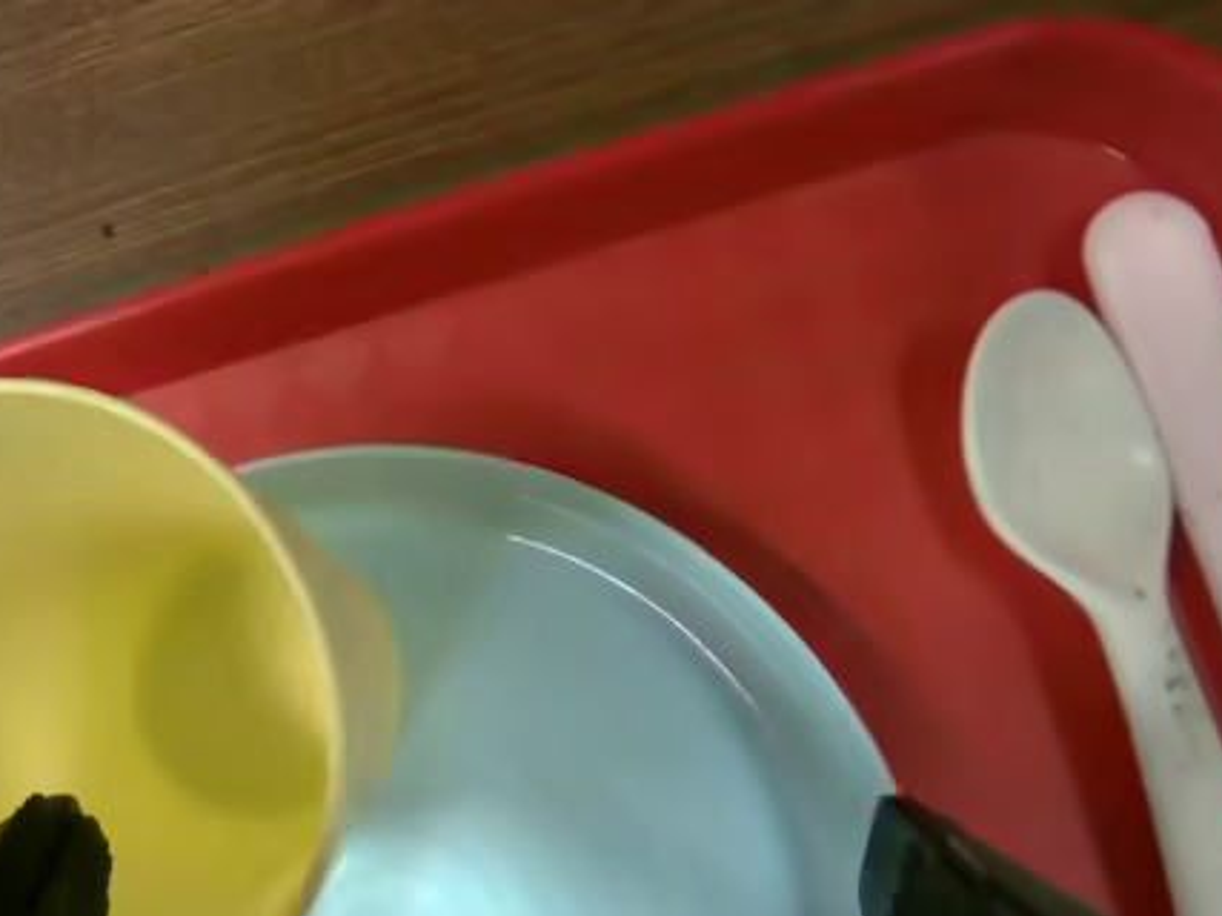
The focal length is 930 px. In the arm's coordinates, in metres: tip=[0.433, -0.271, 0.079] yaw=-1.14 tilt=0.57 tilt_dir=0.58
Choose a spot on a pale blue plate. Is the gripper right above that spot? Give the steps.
Pale blue plate: at (570, 774)
Where the gripper would land: (518, 741)
Error right in the image ≈ 0.010 m
Error up in the image ≈ -0.006 m
Image right, in the arm's axes = (cos(yaw), sin(yaw)) = (cos(-1.14), sin(-1.14)) = (0.418, -0.909)
Image up, in the arm's axes = (-sin(yaw), cos(yaw)) = (0.909, 0.418)
Move = error right × image right + error up × image up = 0.010 × (0.418, -0.909) + (-0.006) × (0.909, 0.418) = (-0.001, -0.012) m
Goal = tip + move = (0.433, -0.271) + (-0.001, -0.012) = (0.432, -0.283) m
Length of the move = √((-0.001)² + (-0.012)²) = 0.012 m
Lined up (within 0.02 m)? 0.012 < 0.02, so yes
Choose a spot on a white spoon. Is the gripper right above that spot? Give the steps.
White spoon: at (1086, 545)
Where the gripper would land: (518, 741)
Error right in the image ≈ 0.099 m
Error up in the image ≈ 0.037 m
Image right, in the arm's axes = (cos(yaw), sin(yaw)) = (cos(-1.14), sin(-1.14)) = (0.418, -0.909)
Image up, in the arm's axes = (-sin(yaw), cos(yaw)) = (0.909, 0.418)
Move = error right × image right + error up × image up = 0.099 × (0.418, -0.909) + 0.037 × (0.909, 0.418) = (0.075, -0.075) m
Goal = tip + move = (0.433, -0.271) + (0.075, -0.075) = (0.508, -0.346) m
Length of the move = √(0.075² + (-0.075)²) = 0.106 m
Lined up (within 0.02 m)? 0.106 ≥ 0.02, so no
